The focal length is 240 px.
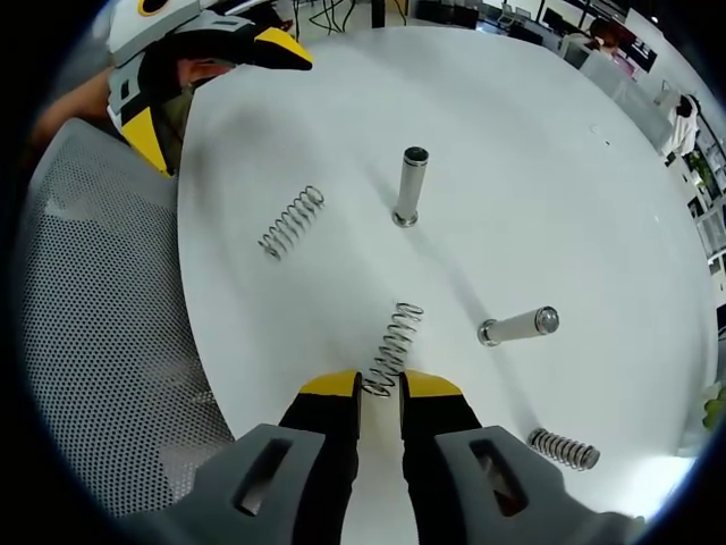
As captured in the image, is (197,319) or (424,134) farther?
(424,134)

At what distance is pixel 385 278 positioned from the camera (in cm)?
14.3

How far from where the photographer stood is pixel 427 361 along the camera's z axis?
4.95 inches

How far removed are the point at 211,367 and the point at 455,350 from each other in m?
0.15

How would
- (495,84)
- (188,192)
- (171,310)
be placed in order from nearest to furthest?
(171,310)
(188,192)
(495,84)

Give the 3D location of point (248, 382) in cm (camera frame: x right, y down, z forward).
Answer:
(-7.5, 7.0, 12.1)

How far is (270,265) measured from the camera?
147 mm

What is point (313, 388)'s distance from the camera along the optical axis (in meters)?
0.09

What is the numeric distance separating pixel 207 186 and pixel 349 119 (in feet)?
0.48

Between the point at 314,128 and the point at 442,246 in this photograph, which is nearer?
the point at 442,246

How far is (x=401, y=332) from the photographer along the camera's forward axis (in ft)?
0.43

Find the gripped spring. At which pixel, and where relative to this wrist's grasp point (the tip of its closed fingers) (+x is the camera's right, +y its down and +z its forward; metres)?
[396,335], offset (0.010, -0.024, 0.006)

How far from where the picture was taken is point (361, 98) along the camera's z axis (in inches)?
8.32

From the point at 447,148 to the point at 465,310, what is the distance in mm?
137

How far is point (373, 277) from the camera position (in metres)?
0.14

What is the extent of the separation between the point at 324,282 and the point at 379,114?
171 millimetres

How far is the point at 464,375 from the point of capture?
122 millimetres

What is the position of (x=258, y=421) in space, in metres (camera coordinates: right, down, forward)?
(-0.069, 0.094, 0.112)
